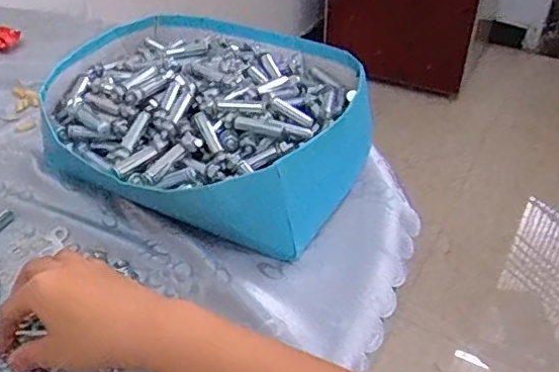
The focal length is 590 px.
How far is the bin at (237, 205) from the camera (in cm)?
57.3
